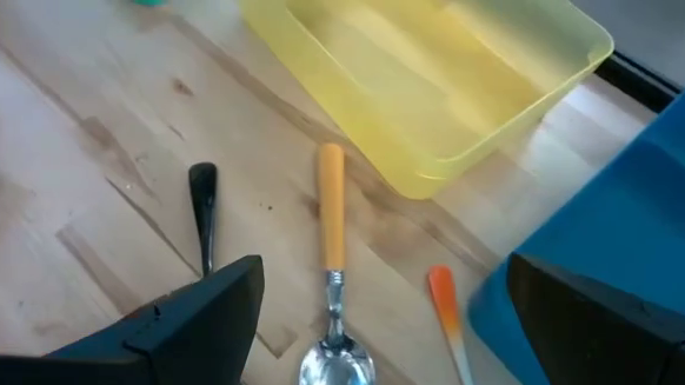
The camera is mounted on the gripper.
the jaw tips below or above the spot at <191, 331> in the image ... Above.
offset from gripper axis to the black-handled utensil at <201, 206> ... Left by 11.4 cm; down by 3.0 cm.
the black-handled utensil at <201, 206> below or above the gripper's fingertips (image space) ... Above.
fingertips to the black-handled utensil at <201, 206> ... 18.2 cm.
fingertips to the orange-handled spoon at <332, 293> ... 13.0 cm.
